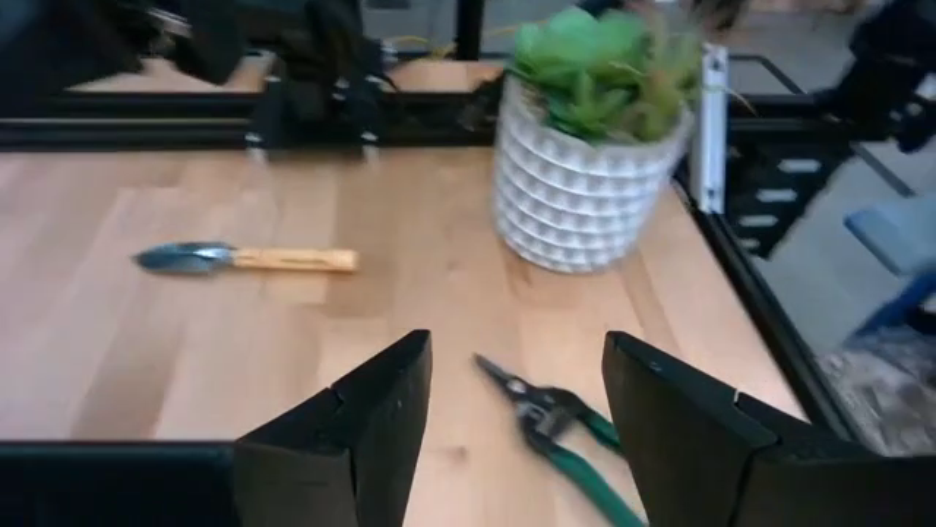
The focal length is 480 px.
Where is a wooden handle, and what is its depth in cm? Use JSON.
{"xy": [337, 261], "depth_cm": 36.0}
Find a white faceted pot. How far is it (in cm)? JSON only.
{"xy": [576, 189], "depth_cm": 31.4}
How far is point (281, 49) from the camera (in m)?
0.397
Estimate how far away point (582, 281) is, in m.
0.381
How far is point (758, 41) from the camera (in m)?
2.645
